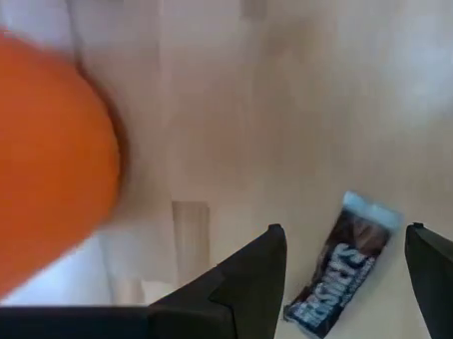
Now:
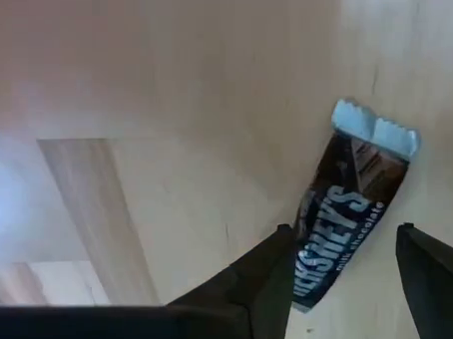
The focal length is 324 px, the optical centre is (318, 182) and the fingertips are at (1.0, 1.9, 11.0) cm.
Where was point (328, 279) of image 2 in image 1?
[334, 312]
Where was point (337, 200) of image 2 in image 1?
[342, 254]
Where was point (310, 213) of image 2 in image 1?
[324, 262]
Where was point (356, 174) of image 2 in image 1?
[355, 238]
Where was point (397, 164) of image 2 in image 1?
[383, 232]
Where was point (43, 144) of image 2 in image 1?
[174, 204]
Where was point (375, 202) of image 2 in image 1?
[368, 257]
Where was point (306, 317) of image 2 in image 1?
out of view
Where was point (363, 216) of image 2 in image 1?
[360, 266]
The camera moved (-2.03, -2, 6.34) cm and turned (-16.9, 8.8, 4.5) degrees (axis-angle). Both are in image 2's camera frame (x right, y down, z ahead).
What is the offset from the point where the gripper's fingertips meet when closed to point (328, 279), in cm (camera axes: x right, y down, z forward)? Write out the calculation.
In image 1: (334, 312)
Lens distortion: small
Without the rotation = (334, 312) rotated by (16.9, -8.8, -4.5) degrees = (290, 211)
Disparity in y = 211 - 279 = -68 px
Pixels from centre = 211 - 182 = 29 px
Depth = (focal length * move down - pixels from centre * move ahead) / disparity = (324 * (-2) - 29 * 6.34) / (-68) = (-648 - 183.86) / (-68) = -831.86 / (-68) = 12.2 cm
Right of the camera = (x - centre x) * depth / focal length = (328 - 318) * 12.2 / 324 = 0.4 cm
Down from the camera = (y - centre y) * depth / focal length = (279 - 182) * 12.2 / 324 = 3.7 cm
Offset = (right, down, depth) - fingertips = (0.4, 3.7, 12.2) - (1.0, 1.9, 11.0) = (-0.6, 1.8, 1.2) cm
If I closed now, would that point be between the fingertips? no
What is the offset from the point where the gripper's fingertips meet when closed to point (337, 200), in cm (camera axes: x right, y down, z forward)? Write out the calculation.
In image 1: (342, 254)
Lens distortion: small
Without the rotation = (342, 254) rotated by (16.9, -8.8, -4.5) degrees = (294, 157)
Disparity in x = 294 - 337 = -43 px
Pixels from centre = 294 - 318 = -24 px
Depth = (focal length * move right - pixels from centre * move ahead) / disparity = (324 * (-2.03) - (-24) * 6.34) / (-43) = (-657.72 - (-152.16)) / (-43) = -505.56 / (-43) = 11.8 cm
Right of the camera = (x - centre x) * depth / focal length = (337 - 318) * 11.8 / 324 = 0.7 cm
Down from the camera = (y - centre y) * depth / focal length = (200 - 182) * 11.8 / 324 = 0.7 cm
Offset = (right, down, depth) - fingertips = (0.7, 0.7, 11.8) - (1.0, 1.9, 11.0) = (-0.3, -1.2, 0.8) cm
If I closed now, would that point be between the fingertips? maybe
